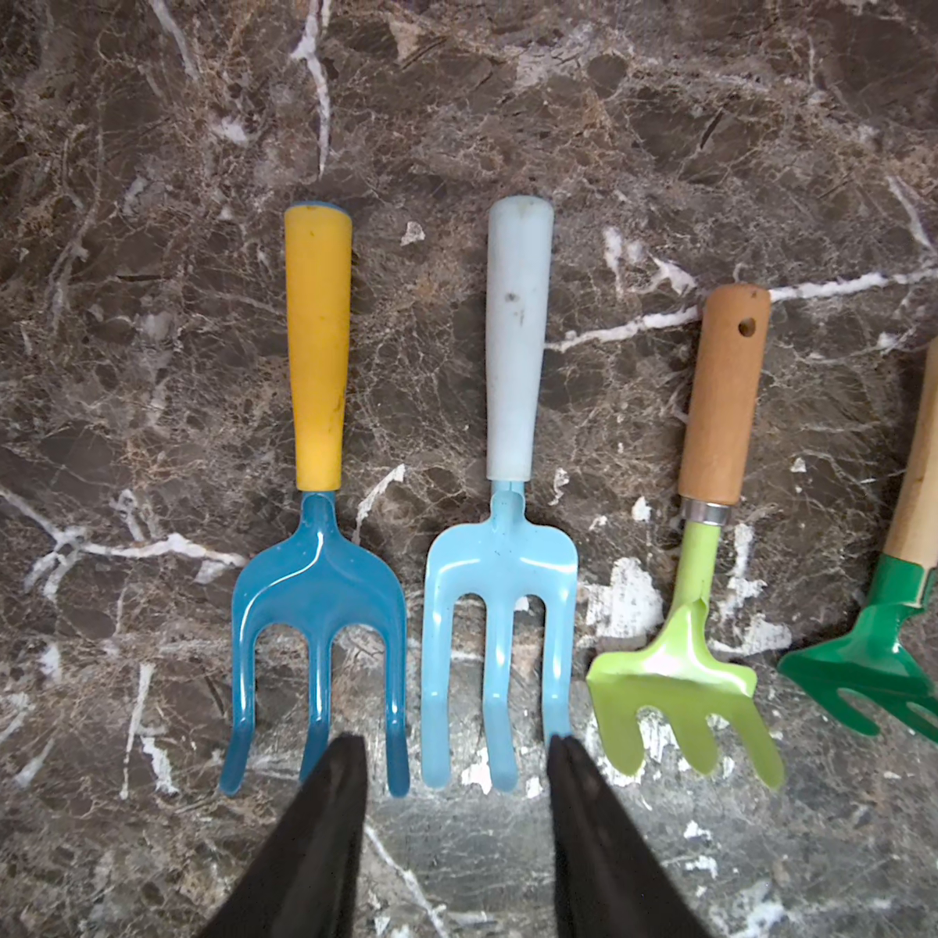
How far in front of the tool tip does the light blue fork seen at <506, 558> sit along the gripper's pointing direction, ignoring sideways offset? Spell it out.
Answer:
eleven centimetres
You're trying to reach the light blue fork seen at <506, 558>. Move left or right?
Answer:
right
